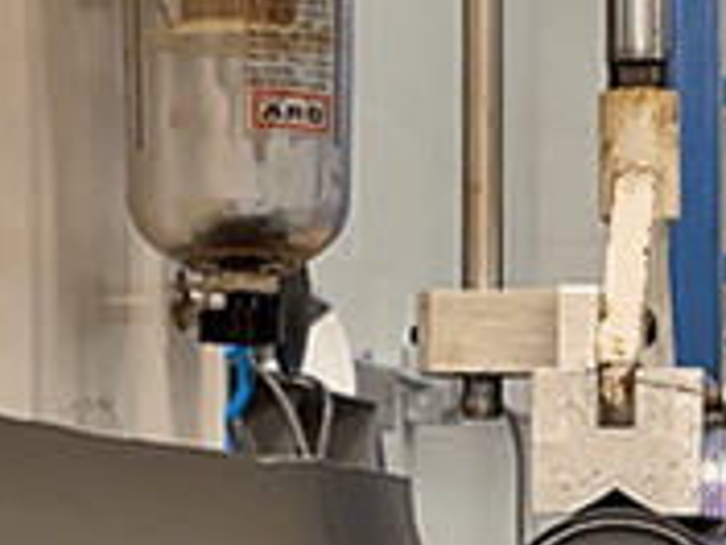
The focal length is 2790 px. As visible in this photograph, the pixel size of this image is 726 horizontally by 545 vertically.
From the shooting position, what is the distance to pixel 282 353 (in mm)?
1113

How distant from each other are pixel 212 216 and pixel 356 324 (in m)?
2.44

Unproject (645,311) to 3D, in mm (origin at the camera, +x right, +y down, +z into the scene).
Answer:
(94, 13, 922)

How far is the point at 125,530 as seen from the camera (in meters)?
0.71

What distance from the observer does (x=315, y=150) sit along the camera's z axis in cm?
96

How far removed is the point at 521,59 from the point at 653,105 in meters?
3.22

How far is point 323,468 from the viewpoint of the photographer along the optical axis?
96cm

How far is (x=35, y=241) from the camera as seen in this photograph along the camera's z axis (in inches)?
35.6

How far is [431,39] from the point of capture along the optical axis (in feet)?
12.6

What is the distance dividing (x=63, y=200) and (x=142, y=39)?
80mm

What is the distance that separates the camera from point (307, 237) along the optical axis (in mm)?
981

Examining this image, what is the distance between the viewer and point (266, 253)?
3.19 ft

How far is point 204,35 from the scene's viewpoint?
96cm

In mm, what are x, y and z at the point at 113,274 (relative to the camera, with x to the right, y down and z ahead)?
(-88, 1, 988)

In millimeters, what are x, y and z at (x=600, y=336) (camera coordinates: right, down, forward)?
(76, 20, 885)
